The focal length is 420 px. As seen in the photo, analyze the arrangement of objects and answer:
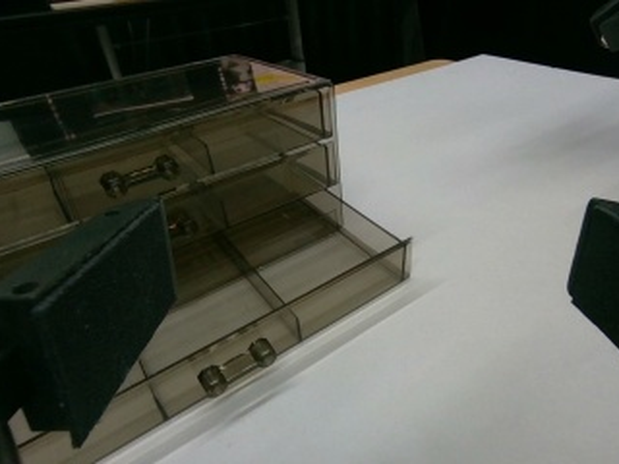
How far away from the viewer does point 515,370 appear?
0.633 feet

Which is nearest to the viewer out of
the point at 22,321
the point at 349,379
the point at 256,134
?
the point at 22,321

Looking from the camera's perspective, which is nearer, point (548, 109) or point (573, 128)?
point (573, 128)

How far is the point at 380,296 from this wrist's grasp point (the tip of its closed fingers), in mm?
139

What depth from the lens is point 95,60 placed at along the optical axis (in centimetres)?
140.1

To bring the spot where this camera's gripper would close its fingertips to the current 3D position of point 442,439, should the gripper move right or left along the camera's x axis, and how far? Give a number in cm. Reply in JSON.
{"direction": "right", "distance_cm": 3.6}

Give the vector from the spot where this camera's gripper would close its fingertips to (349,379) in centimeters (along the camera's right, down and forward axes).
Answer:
(0.1, 6.5, 8.9)

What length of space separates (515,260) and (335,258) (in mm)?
116

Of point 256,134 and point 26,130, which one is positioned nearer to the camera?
point 256,134

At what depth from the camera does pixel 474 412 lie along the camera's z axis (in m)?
0.178

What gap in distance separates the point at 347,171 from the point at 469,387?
0.241 m

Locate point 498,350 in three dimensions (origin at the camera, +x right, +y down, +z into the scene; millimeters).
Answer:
(95, 60, 203)

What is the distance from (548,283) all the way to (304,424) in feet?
0.536

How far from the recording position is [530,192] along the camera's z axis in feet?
1.064

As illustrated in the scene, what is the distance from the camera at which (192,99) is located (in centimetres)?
31.4

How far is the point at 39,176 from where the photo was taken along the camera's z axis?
0.192 metres

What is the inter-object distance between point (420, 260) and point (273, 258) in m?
0.097

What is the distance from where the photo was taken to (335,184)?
0.284m

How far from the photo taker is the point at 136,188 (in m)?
0.213

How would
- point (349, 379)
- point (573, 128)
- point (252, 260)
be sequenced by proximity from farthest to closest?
1. point (573, 128)
2. point (252, 260)
3. point (349, 379)

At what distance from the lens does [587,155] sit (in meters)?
0.365

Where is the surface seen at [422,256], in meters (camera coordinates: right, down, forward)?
(0.075, 0.016, 0.273)

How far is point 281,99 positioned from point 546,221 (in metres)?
0.205

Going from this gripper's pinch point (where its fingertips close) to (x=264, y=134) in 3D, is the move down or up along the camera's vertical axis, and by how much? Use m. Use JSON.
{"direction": "up", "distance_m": 0.062}

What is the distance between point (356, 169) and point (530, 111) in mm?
242

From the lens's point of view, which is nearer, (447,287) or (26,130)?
(447,287)

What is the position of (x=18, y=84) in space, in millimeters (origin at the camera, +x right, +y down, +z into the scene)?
(-939, -480, 1415)
